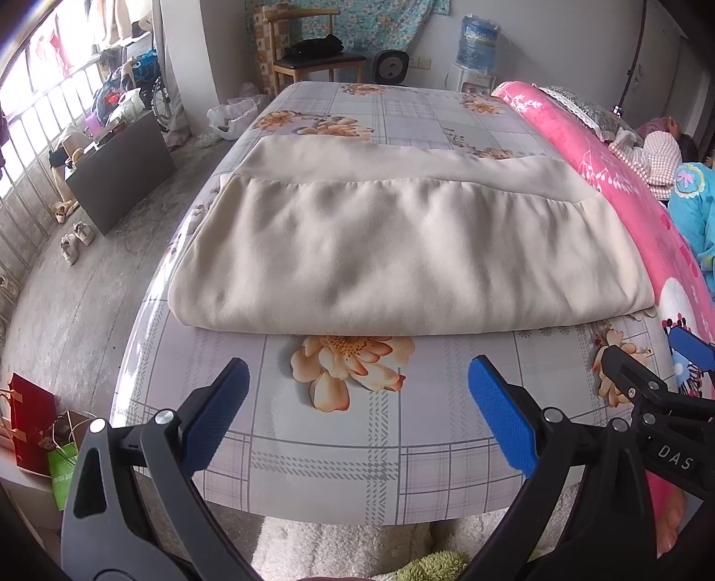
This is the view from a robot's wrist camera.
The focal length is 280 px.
Input: 99 mm: is point <544, 219> farther than that from the camera?
A: Yes B: No
Output: A
Input: Is it more than 83 mm from the camera to point <351, 483>?
A: Yes B: No
Output: A
Input: Work out how far point <528, 354> is from the camera's viewpoint.
A: 111 mm B: 191 mm
Output: B
Input: Point <369, 224> nearer to the lens than point <323, 444>?
A: Yes B: No
Output: B
